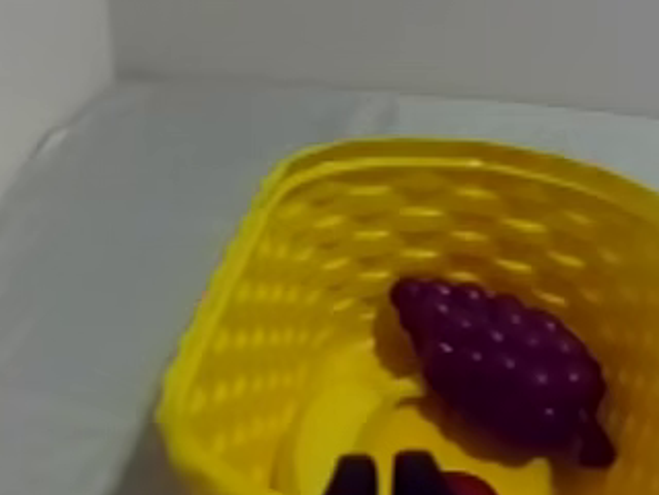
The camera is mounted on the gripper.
The distance from the surface at (592,211) to the surface at (412,343) is 11.0 centimetres.
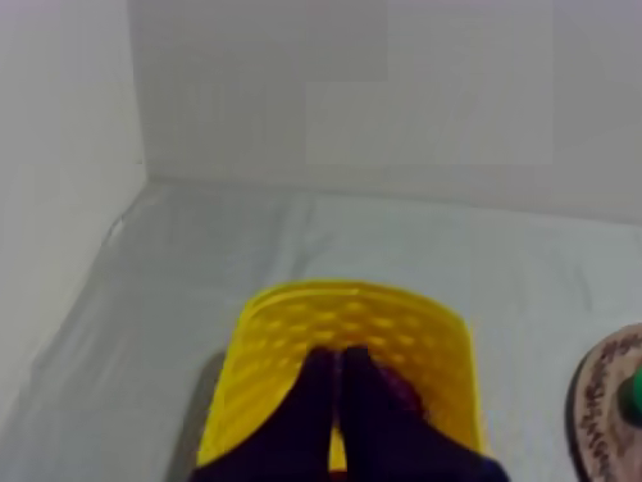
The distance from the surface at (509,137) to the basket located at (345,301) is 39.0 centimetres.
